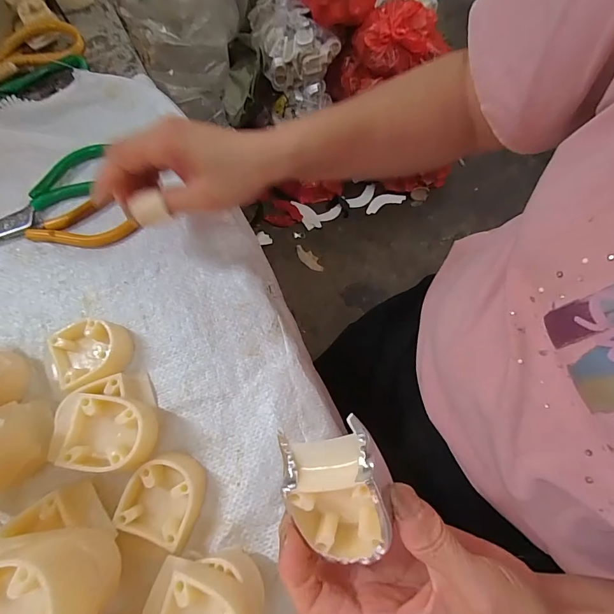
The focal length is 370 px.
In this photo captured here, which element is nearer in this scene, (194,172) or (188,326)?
(194,172)

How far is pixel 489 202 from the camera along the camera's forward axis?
1162mm

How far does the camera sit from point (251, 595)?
0.202m

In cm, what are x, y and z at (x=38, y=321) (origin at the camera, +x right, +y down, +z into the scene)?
(-21.9, 1.2, 30.4)

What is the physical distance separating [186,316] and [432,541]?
8.87 inches

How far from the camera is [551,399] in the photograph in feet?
0.740

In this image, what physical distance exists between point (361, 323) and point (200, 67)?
74.2 centimetres

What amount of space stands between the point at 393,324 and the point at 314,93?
2.726 ft

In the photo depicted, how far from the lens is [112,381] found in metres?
0.269

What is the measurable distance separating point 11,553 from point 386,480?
182 mm

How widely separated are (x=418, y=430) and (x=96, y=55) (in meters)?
0.520

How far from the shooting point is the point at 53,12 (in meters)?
0.412

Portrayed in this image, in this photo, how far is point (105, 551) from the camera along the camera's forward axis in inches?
8.39

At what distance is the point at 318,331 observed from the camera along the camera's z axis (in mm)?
1038

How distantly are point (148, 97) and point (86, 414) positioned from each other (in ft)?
1.051

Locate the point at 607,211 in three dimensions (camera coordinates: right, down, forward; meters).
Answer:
(0.147, -0.046, 0.182)

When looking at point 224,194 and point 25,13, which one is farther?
point 25,13

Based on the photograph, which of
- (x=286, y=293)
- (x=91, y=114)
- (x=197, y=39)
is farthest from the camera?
(x=286, y=293)

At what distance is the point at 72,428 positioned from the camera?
0.780 ft

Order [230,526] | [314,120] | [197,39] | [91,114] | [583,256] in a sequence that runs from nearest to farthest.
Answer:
1. [583,256]
2. [230,526]
3. [314,120]
4. [91,114]
5. [197,39]

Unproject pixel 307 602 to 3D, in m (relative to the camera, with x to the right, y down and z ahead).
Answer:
(0.000, 0.134, 0.170)

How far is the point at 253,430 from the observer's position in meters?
0.269

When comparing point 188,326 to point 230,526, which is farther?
point 188,326
